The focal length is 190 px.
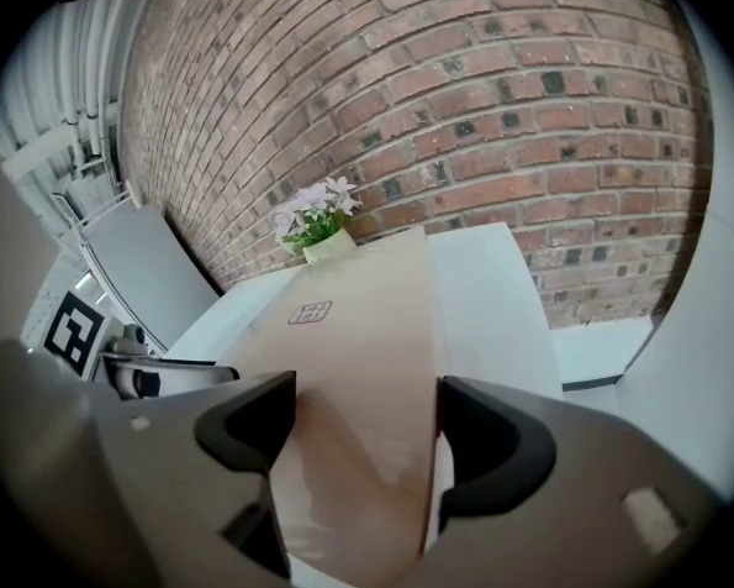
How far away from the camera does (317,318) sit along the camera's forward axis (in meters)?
0.134

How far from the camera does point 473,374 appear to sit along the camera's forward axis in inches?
5.34

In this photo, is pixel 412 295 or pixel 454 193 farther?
pixel 454 193

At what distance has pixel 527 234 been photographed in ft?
0.997

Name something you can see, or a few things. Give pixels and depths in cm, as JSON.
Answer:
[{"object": "folder", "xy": [358, 331], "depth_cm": 11.4}]

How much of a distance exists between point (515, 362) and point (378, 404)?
124 mm

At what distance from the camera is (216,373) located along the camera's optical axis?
11.9cm

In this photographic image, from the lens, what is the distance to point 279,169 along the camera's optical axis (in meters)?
0.412

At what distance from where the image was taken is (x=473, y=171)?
0.907ft

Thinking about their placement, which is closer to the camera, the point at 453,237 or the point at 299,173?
the point at 453,237

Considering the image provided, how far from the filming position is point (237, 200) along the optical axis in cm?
53.8

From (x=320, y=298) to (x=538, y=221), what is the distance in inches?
16.89

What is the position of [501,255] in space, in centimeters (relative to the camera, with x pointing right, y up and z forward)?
(18.6, 5.3, 22.1)

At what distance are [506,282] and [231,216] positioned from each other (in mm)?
863

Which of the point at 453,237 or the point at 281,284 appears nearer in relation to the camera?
the point at 453,237

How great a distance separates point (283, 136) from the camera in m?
0.344

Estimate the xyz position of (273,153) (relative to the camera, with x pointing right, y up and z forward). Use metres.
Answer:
(-0.245, 0.362, 0.384)

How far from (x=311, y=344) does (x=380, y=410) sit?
63mm
